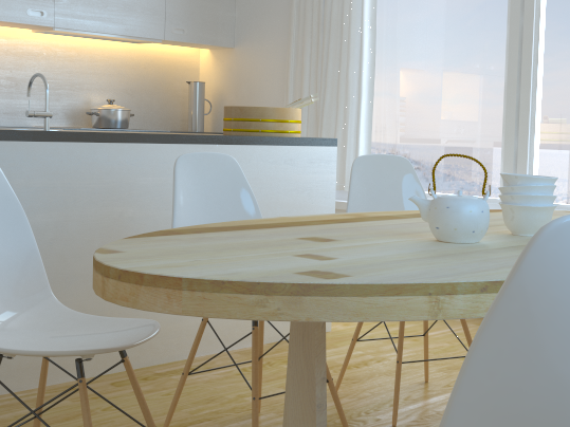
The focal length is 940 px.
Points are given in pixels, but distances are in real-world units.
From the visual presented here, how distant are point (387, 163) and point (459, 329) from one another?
4.74 ft

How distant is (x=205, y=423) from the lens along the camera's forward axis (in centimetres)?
315

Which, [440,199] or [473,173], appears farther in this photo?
[473,173]

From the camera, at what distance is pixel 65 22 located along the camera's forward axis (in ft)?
18.8

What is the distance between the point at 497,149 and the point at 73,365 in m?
2.69

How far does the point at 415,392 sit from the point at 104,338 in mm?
1572

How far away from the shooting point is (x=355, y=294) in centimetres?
159

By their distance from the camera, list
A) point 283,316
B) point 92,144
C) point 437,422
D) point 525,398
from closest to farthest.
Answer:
point 525,398 → point 283,316 → point 437,422 → point 92,144

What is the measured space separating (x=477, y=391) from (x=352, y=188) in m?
2.40

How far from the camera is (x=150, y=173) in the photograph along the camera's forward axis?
12.5ft

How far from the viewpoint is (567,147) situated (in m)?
4.86

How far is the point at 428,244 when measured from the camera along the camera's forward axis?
216cm

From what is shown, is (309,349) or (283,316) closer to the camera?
(283,316)

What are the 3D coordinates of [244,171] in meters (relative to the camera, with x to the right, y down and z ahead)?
(-0.18, -0.19, 4.15)

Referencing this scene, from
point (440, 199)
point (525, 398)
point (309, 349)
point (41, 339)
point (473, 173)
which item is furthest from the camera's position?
point (473, 173)

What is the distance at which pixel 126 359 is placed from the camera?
241 cm

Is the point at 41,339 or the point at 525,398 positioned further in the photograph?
the point at 41,339

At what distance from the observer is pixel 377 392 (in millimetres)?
3548

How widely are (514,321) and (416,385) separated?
2.63 m

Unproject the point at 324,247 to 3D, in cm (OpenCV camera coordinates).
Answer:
(9, 7, 205)

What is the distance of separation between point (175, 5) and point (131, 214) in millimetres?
2857

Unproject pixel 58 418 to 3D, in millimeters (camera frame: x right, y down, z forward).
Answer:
(-750, 680, 3189)

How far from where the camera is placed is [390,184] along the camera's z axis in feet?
11.9
